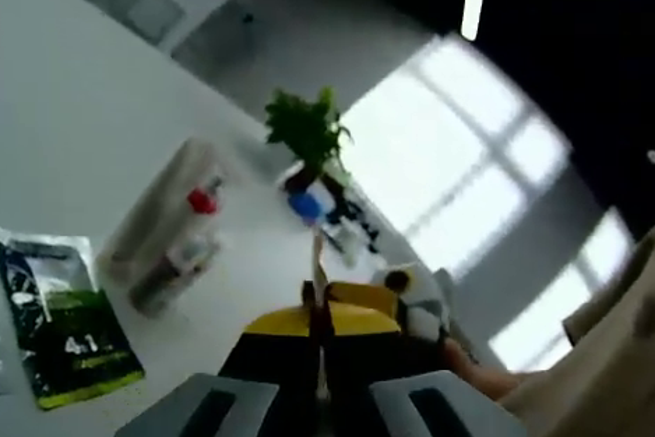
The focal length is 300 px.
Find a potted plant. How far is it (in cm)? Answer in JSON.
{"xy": [309, 127], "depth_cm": 109.7}
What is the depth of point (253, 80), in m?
2.82
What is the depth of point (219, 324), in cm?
33.8
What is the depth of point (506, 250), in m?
1.95
